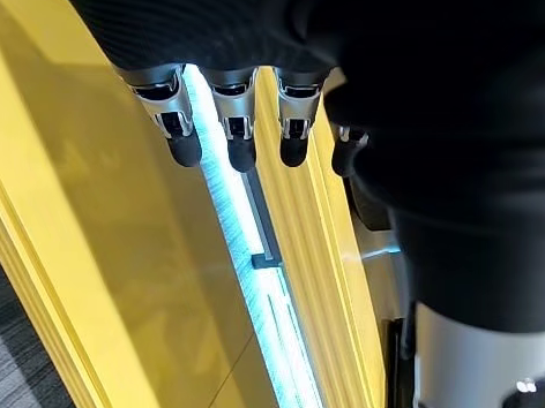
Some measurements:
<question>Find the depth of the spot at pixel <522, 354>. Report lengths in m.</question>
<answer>0.055 m</answer>
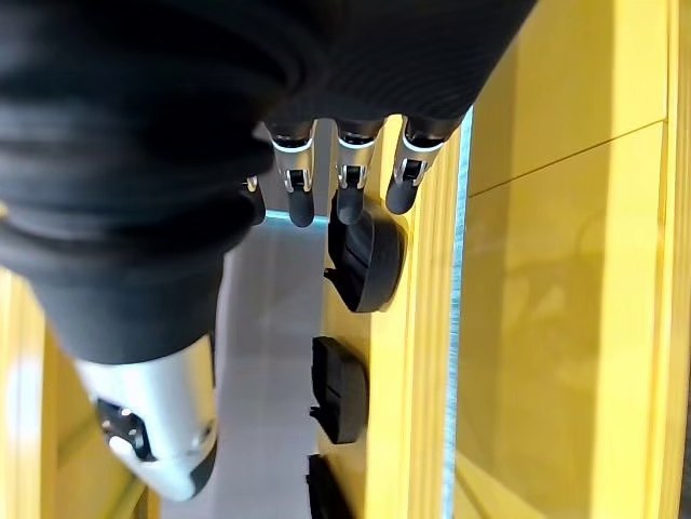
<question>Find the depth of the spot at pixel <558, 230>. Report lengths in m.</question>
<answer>0.595 m</answer>
